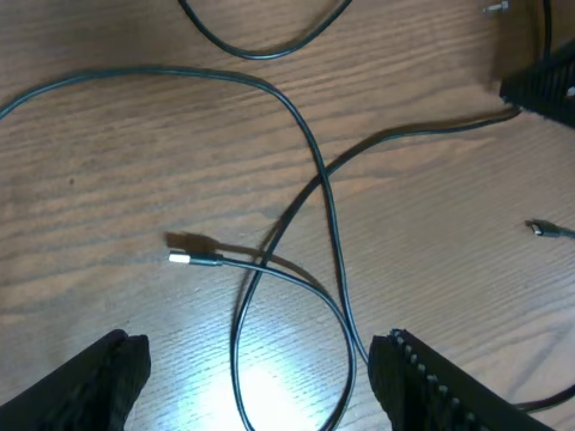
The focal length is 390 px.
From the fingertips, how far forward (along the gripper axis) is the small plug at <543, 228>? Report lengths in cm. Round it. Tell me briefly. Looks like 23 cm.
Does reaching the small plug at <543, 228> mean moving the hand left or right? Tell me briefly. Right, that's it.
